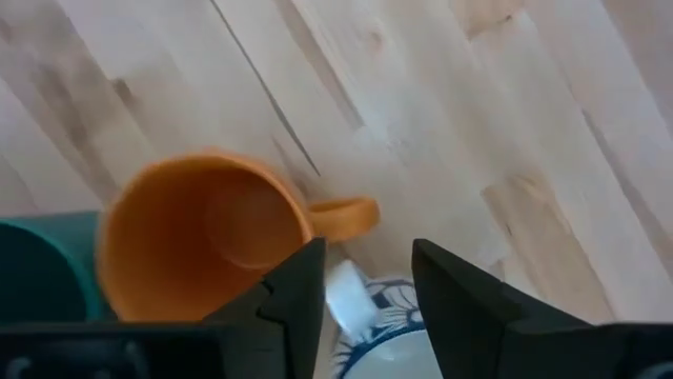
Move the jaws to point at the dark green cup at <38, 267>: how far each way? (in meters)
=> 0.173 m to the left and 0.045 m down should do it.
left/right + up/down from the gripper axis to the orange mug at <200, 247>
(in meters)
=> To line the gripper up with the orange mug at <200, 247> in its own frame, it should move 0.094 m to the left and 0.045 m down.
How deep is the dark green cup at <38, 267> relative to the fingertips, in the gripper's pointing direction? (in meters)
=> Looks like 0.060 m.
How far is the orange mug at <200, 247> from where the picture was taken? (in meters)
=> Around 0.203 m.
